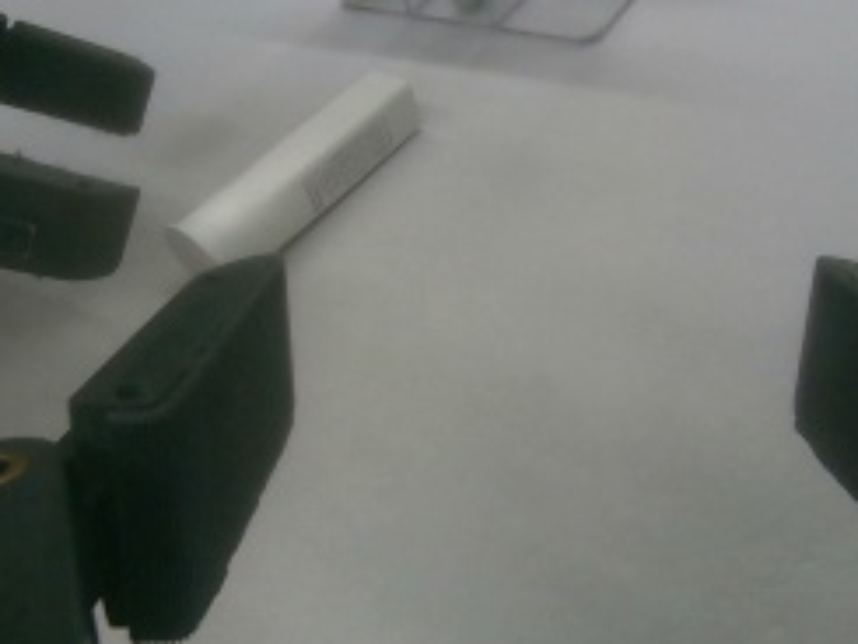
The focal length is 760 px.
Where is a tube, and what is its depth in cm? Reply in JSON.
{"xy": [302, 169], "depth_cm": 22.7}
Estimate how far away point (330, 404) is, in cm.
19.1
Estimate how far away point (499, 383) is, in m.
0.186
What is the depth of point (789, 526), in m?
0.149
